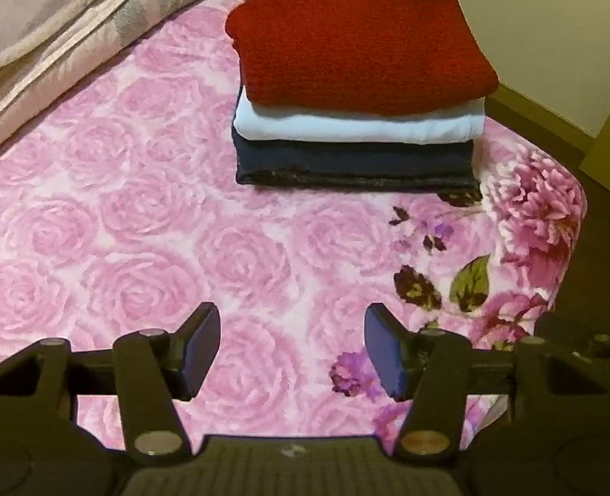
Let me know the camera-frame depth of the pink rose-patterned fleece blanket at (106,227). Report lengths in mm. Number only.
538
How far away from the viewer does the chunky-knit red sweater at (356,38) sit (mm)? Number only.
460
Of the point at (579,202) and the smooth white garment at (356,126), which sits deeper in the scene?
point at (579,202)
